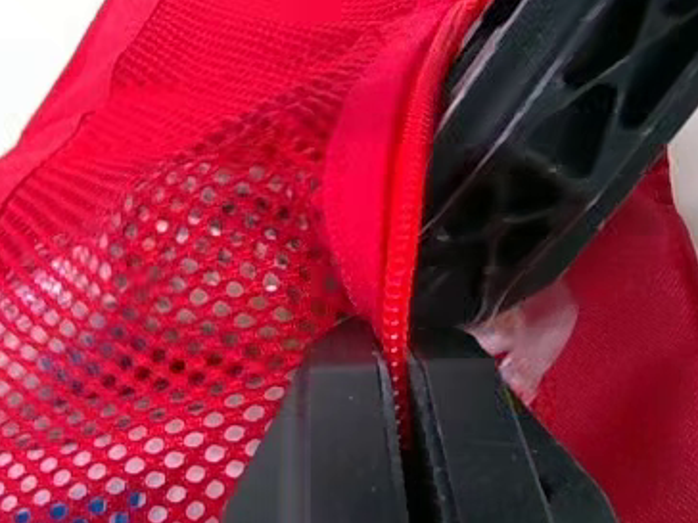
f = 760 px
Prompt: camera to pixel 94,8 distance pls
[mm] A rough figure will do.
Response: Roughly 302 millimeters.

Prompt: Given 250 millimeters, is pixel 461,320 nearer the camera than that?
Response: Yes.

Prompt: Looking at this photo, what's the depth of pixel 512,349 (mm)? A rough figure will do.
Response: Roughly 131 millimeters.

Prompt: What's the camera depth reading for pixel 480,100 (mm)? A rough figure will do.
Response: Roughly 100 millimeters.

Prompt: Please tell me the depth of pixel 578,148 as seen from the camera. [mm] A rough figure will do.
Response: Roughly 104 millimeters.

Prompt: So is pixel 114,432 further from the camera than 190 millimeters, would you say?
Response: No.

Prompt: what's the real distance pixel 202,397 to pixel 512,349
[mm] A rough figure will do.
Response: Roughly 54 millimeters.

Prompt: Has pixel 202,397 got more than 50 millimeters of space between it and the camera?
Response: Yes.

